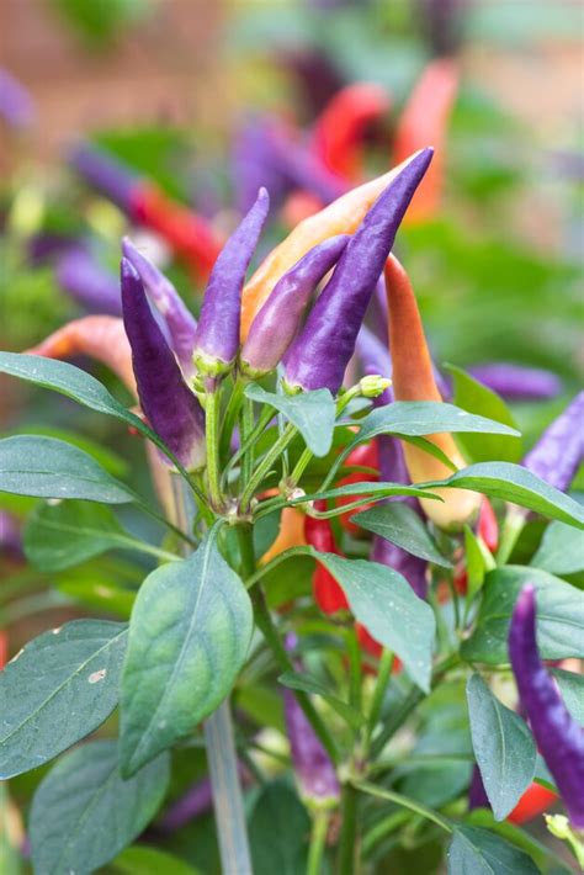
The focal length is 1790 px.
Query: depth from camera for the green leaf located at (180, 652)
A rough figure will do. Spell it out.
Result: Three hundred twenty-seven millimetres.
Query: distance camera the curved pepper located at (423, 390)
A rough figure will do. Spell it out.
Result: Three hundred eighty-seven millimetres.
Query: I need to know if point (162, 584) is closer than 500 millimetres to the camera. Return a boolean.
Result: True
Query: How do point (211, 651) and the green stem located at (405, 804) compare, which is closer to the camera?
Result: Point (211, 651).
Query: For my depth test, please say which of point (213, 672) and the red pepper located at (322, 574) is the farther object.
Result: The red pepper located at (322, 574).
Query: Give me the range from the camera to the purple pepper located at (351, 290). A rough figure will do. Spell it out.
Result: Three hundred fifty-six millimetres.
